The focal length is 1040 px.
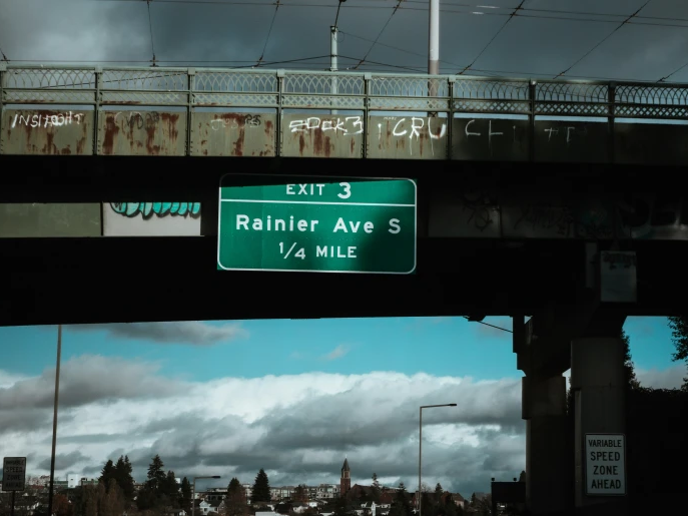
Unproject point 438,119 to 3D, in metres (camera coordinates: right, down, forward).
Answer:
(2.09, -3.07, 23.05)

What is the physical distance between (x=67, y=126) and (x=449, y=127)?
828cm

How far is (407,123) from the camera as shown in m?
22.9

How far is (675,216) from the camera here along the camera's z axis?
24.2 m

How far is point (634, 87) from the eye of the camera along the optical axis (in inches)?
921

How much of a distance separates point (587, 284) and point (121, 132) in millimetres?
11143

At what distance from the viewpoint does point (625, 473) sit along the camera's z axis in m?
23.1

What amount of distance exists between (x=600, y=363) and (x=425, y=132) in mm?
7272

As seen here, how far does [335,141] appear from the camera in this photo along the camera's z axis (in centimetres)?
2274

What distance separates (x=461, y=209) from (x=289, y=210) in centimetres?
412

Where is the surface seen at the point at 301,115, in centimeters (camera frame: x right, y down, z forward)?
(-92, -312, 2286)

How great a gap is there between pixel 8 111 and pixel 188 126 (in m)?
3.89

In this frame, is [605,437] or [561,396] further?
[561,396]

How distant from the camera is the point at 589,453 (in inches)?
918

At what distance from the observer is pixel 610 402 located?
24640 mm

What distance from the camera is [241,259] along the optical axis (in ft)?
72.7

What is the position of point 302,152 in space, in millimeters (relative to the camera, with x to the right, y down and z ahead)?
(-894, -2291, 22688)

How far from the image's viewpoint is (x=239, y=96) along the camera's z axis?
2274cm

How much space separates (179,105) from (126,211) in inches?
106

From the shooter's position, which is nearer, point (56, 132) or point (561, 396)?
point (56, 132)
